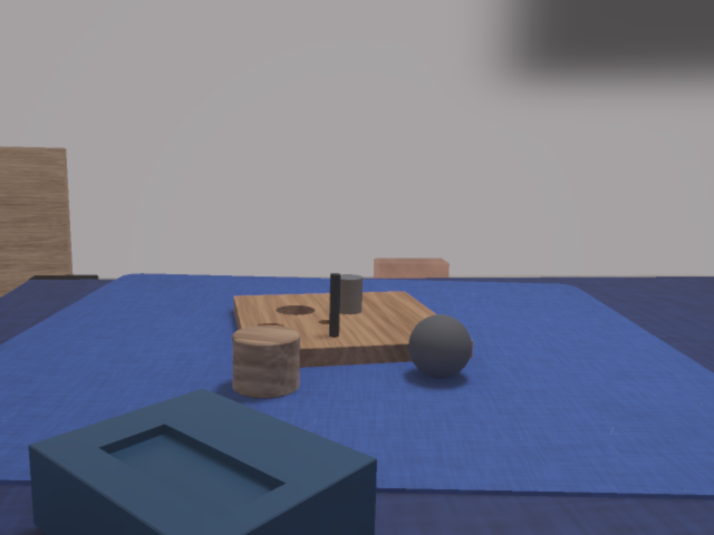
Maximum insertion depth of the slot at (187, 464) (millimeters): 4 millimetres
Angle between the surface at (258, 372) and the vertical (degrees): 0 deg
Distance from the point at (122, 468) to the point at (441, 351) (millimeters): 214 millimetres
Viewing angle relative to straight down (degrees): 79 deg
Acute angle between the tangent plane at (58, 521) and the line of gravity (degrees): 0 deg
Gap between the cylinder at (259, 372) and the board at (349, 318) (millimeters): 11 millimetres
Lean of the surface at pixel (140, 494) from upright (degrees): 90 deg
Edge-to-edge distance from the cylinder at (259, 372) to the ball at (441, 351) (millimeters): 70 millimetres
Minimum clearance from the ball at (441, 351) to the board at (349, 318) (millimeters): 11 millimetres
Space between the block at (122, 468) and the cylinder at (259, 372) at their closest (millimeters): 68 millimetres
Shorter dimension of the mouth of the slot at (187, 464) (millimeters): 28 millimetres
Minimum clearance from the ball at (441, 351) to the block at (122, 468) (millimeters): 145 millimetres
